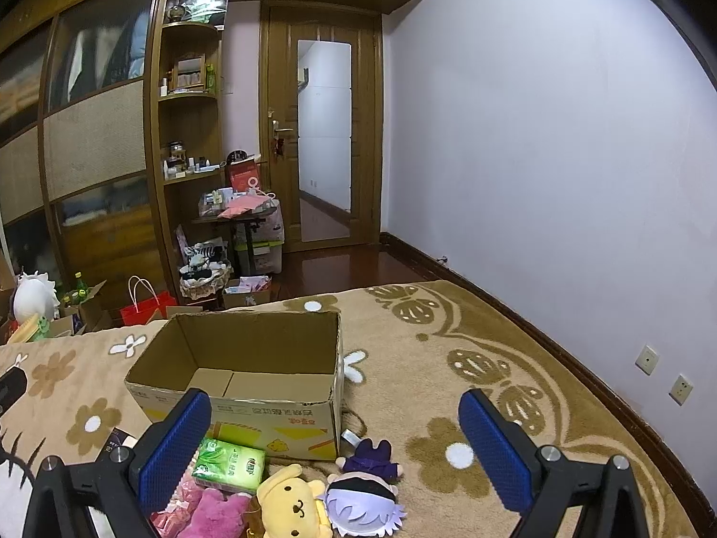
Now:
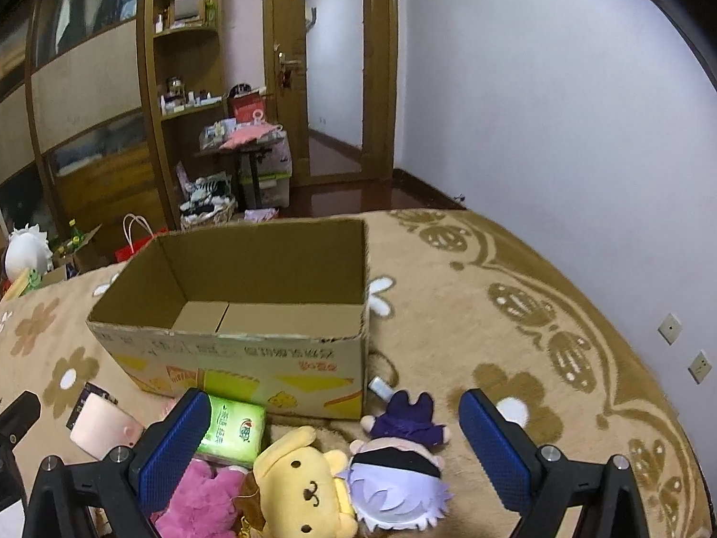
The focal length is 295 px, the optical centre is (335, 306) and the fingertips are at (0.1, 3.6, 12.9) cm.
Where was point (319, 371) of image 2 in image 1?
[303, 425]
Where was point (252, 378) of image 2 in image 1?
[256, 429]
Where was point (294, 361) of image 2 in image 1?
[285, 417]
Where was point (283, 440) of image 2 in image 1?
[278, 473]
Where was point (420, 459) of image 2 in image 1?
[378, 486]
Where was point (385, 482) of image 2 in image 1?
[351, 501]
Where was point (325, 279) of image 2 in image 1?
[308, 356]
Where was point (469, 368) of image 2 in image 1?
[424, 422]
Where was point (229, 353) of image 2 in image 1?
[241, 412]
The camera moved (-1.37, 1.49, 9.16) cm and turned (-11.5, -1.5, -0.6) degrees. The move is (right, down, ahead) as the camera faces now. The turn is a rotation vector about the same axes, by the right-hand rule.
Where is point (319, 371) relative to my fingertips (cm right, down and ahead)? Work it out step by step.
In image 1: (303, 425)
Lens distortion: too large to triangulate
Estimated depth ≈ 18.8 cm
Right of the camera ≈ -1.0 cm
Down from the camera ≈ 4.3 cm
From the fingertips = (right, down, depth) − fingertips = (-1.0, 4.3, 18.8) − (0.1, 3.6, 12.9) = (-1.1, 0.7, 5.9) cm
Is that point where the fingertips would close? no
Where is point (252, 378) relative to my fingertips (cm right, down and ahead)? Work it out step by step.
In image 1: (256, 429)
Lens distortion: too large to triangulate
Estimated depth ≈ 20.2 cm
Right of the camera ≈ -6.0 cm
Down from the camera ≈ 5.2 cm
From the fingertips = (right, down, depth) − fingertips = (-6.0, 5.2, 20.2) − (0.1, 3.6, 12.9) = (-6.1, 1.6, 7.3) cm
Is that point where the fingertips would close? no
